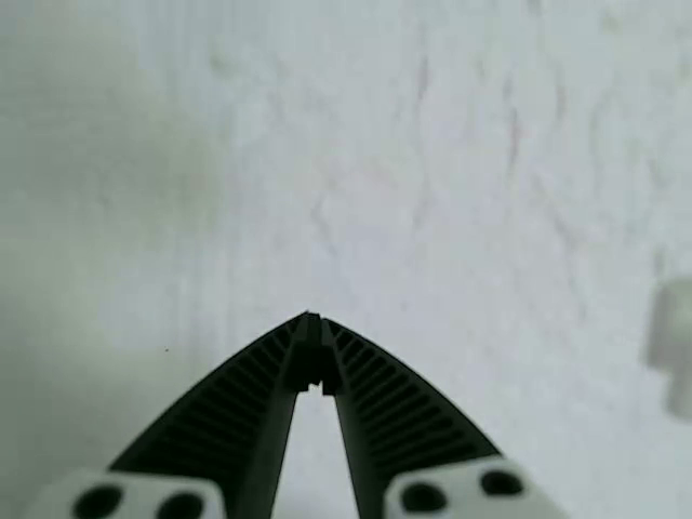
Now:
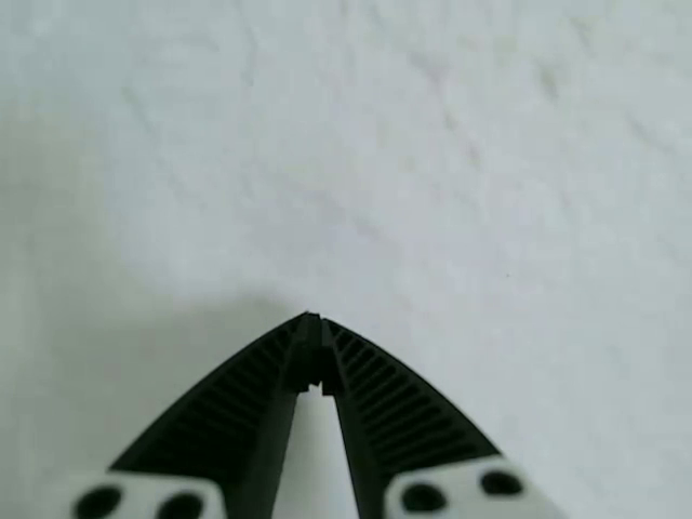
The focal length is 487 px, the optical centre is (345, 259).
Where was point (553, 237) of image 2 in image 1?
[622, 377]
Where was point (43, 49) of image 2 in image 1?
[245, 163]
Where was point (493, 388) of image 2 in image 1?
[550, 465]
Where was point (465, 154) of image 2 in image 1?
[577, 308]
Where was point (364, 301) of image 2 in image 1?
[476, 399]
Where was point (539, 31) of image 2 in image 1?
[664, 220]
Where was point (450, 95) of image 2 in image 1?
[578, 261]
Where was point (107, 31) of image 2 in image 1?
[303, 157]
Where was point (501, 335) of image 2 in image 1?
[565, 435]
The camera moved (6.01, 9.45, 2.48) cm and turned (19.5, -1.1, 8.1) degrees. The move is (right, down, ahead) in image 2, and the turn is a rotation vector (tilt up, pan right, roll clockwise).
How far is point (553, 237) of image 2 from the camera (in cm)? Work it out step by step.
In image 1: (622, 377)
Lens distortion: small
With the camera's turn undone = (622, 377) rotated by (-19.5, 1.1, -8.1) degrees = (705, 528)
Disparity in y = 528 − 237 = 291 px
Pixels from centre = 528 − 259 = 269 px
Depth = (focal length × move down − pixels from centre × move ahead) / disparity = (487 × 9.45 − 269 × 2.48) / 291 = (4602.15 − 667.12) / 291 = 3935.03 / 291 = 13.5 cm
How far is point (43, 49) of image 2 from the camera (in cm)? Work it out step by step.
In image 1: (245, 163)
Lens distortion: small
With the camera's turn undone = (245, 163) rotated by (-19.5, 1.1, -8.1) degrees = (254, 344)
Disparity in y = 344 − 49 = 295 px
Pixels from centre = 344 − 259 = 85 px
Depth = (focal length × move down − pixels from centre × move ahead) / disparity = (487 × 9.45 − 85 × 2.48) / 295 = (4602.15 − 210.8) / 295 = 4391.35 / 295 = 14.9 cm
